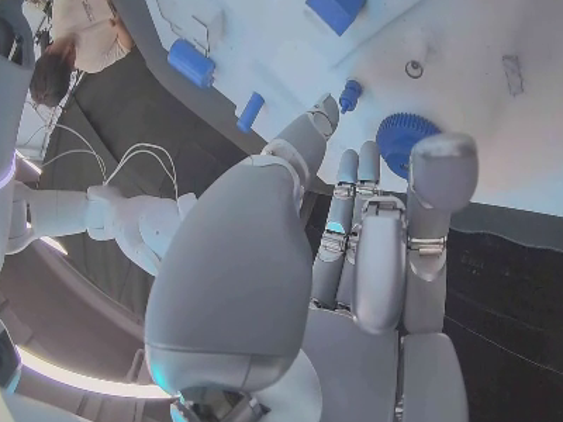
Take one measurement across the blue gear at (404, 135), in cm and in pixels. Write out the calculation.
Real size ≈ 3.7 cm
Endpoints: (385, 161), (420, 115)
Apparent size = √((420 − 385)² + (161 − 115)²) = 58 px
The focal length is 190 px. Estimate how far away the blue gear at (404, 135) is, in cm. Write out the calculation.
Depth = focal length × real size / apparent size = 190 × 3.7 / 58 = 12.1 cm
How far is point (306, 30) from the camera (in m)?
0.106
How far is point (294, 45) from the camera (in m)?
0.124
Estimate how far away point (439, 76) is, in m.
0.079
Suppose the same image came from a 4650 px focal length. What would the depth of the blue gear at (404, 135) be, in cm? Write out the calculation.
Depth = focal length × real size / apparent size = 4650 × 3.7 / 58 = 296.6 cm
